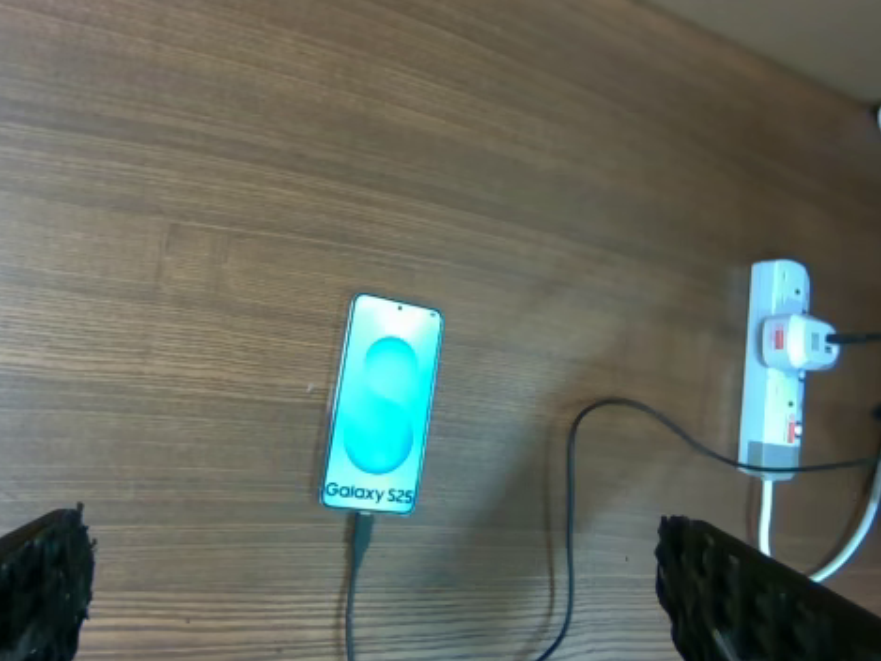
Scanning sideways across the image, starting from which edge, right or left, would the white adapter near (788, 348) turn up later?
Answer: Left
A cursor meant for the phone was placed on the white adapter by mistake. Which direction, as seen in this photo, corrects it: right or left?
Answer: Left
